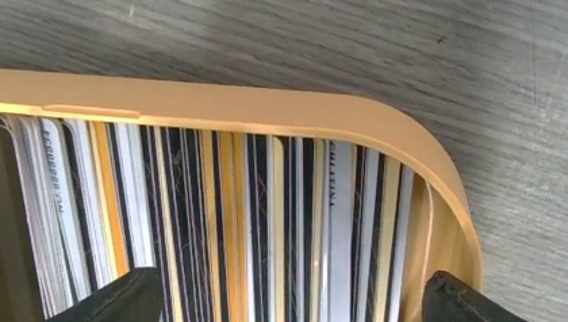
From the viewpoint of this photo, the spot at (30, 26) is 0.183 m away.
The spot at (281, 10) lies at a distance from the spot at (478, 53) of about 0.054 m.
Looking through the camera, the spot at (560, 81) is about 0.155 m away.
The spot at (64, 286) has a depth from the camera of 0.178 m.
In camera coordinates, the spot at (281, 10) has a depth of 0.165 m.
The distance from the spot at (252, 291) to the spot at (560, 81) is 0.102 m.
